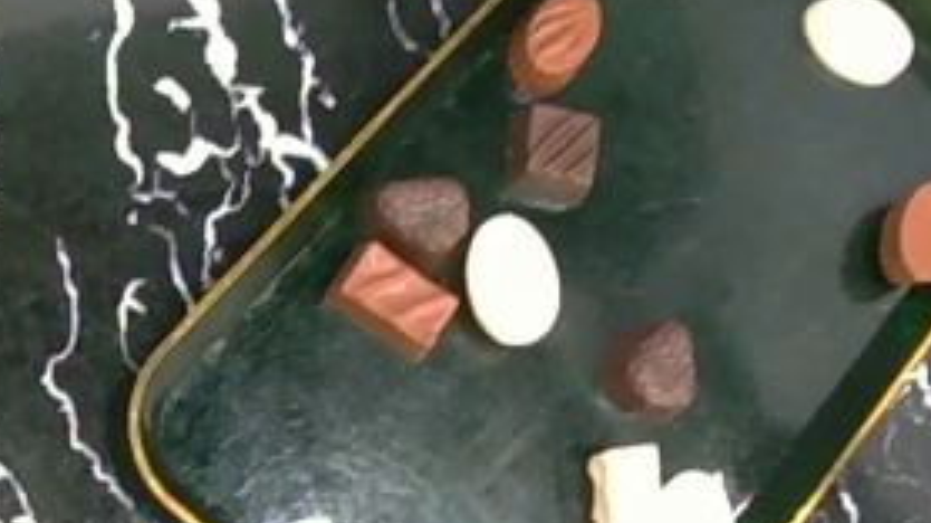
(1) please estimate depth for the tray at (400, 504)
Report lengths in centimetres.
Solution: approximately 39.8cm
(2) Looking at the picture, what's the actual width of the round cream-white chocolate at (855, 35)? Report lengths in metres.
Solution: approximately 0.038m
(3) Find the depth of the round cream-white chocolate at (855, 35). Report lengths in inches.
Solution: approximately 17.8in
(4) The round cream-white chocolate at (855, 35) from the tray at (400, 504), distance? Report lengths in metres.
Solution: approximately 0.231m
